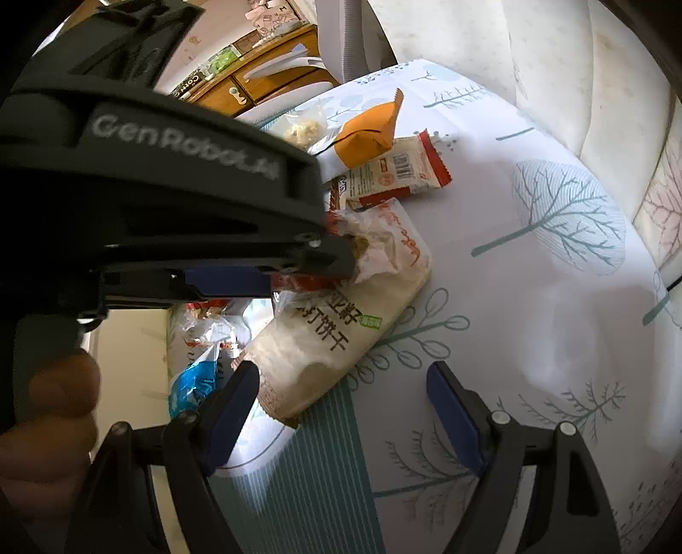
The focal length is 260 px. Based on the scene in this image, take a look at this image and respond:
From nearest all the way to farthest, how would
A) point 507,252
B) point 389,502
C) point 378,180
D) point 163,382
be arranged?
1. point 389,502
2. point 507,252
3. point 378,180
4. point 163,382

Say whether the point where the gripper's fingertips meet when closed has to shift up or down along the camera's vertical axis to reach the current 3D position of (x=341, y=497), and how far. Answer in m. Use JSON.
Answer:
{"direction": "down", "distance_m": 0.073}

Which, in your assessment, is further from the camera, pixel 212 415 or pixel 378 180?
pixel 378 180

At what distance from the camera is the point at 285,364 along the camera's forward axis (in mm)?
136

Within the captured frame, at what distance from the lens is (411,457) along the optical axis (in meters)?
0.106

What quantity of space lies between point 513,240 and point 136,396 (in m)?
0.283

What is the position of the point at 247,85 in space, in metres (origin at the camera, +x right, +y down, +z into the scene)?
(-0.334, -0.738, 0.661)

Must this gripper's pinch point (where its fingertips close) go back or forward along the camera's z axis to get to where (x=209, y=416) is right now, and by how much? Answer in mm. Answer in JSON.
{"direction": "back", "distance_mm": 55}

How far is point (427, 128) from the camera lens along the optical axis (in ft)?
0.594

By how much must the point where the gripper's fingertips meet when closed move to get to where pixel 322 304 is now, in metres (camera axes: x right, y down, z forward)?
(-0.011, -0.031, 0.005)

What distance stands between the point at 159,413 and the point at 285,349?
0.140m

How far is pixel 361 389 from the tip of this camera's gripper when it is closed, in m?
0.016

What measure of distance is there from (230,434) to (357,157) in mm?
154

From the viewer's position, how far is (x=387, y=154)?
164 mm

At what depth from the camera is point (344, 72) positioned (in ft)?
1.082

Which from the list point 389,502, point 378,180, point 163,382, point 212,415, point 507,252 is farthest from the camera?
point 163,382

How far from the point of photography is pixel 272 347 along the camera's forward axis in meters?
0.144

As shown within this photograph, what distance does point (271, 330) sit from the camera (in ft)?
0.487

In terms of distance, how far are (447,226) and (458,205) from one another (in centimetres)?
1.8

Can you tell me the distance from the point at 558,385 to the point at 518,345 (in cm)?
3.2

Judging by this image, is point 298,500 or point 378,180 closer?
point 298,500

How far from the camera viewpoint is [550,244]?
0.112 m

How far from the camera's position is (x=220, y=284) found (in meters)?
0.117

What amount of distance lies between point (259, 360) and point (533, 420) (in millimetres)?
152

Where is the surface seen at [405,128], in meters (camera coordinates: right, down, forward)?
(0.056, -0.145, 0.191)

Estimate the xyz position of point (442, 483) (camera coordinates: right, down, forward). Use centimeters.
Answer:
(4.8, 9.1, 9.5)
